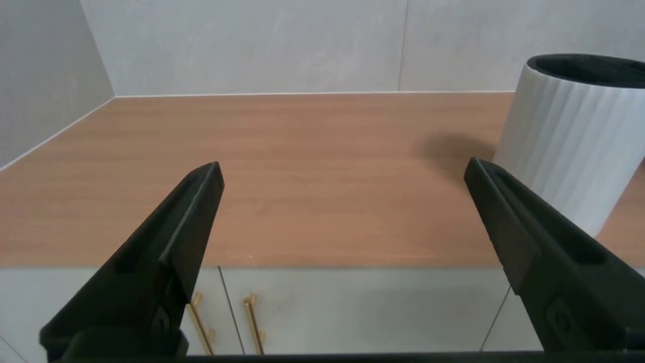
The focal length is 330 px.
<question>Which one is farther, camera-wise: the wooden countertop at (301, 172) or the white ribbed holder at (574, 131)?</question>
<answer>The wooden countertop.</answer>
<question>How long would a straight line from the white ribbed holder at (574, 131) to pixel (340, 159) be?</question>
<answer>About 33.9 centimetres.</answer>
<question>Estimate depth: pixel (240, 227).</question>
<answer>About 44.4 centimetres.</answer>
<question>Would pixel (292, 266) be more than 62 centimetres from the camera in this shot?</question>
<answer>No.</answer>
<question>Which is further off, pixel (340, 159) or pixel (373, 191)?</question>
<answer>Pixel (340, 159).</answer>
<question>For this image, is the camera closer to pixel (91, 228) or not, when compared with pixel (316, 106)?</question>
<answer>Yes.</answer>
<question>Looking at this photo, what's the depth of pixel (458, 41)?</question>
<answer>About 81.8 centimetres.</answer>
